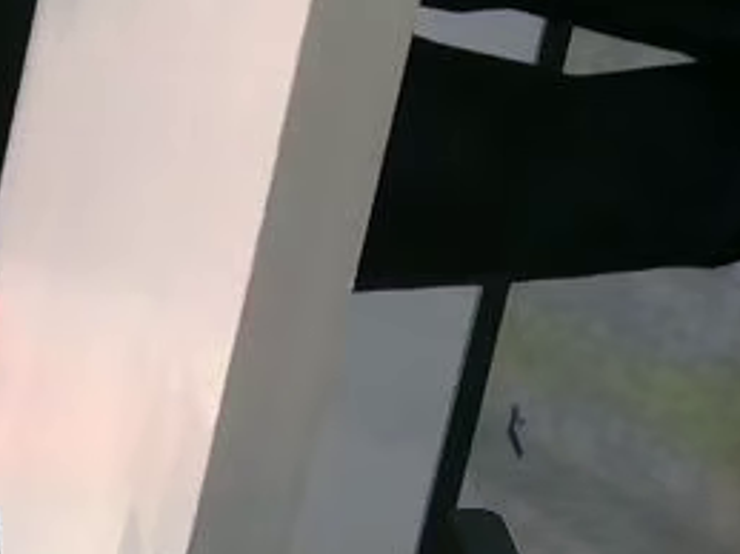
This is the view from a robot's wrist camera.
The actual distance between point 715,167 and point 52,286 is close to 65.7 centimeters.
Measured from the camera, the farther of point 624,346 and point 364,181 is point 624,346.
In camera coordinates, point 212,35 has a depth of 20.3 centimeters.
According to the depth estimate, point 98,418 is 23.2 centimeters from the camera.
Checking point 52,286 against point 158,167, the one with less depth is point 158,167.
